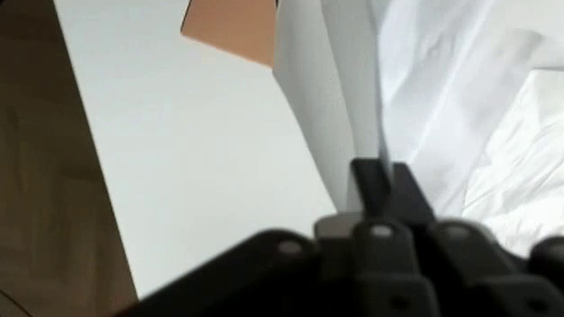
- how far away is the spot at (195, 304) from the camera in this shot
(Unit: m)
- 0.104 meters from the camera.
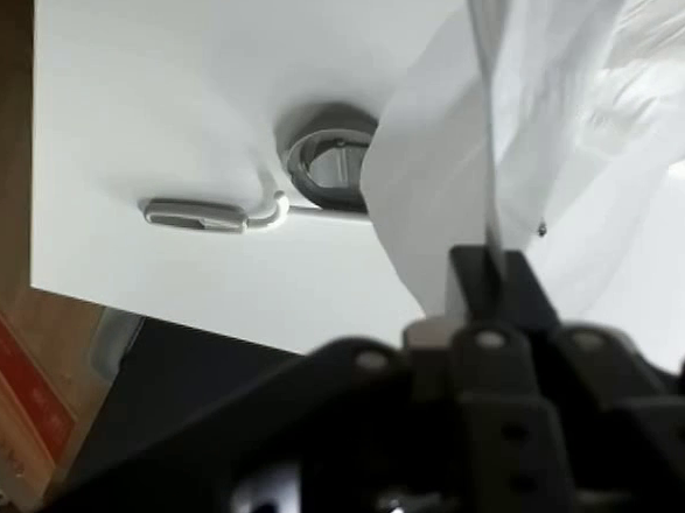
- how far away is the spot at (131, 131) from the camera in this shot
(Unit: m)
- 0.632 meters from the camera.
